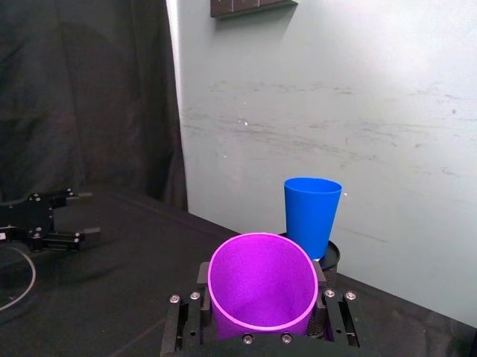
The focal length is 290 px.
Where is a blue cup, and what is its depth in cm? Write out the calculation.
Pixel: (311, 197)
Opposite edges: (286, 210), (333, 222)
Size in the image = √((333 - 286)² + (222 - 210)²) = 49 px
Actual size ≈ 5.2 cm
Distance from the camera = focal length × actual size / size in the image = 290 × 5.2 / 49 = 30.8 cm
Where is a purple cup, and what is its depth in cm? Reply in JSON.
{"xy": [262, 279], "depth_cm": 16.9}
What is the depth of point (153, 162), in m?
1.017
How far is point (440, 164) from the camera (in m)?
0.573
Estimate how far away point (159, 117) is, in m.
1.000
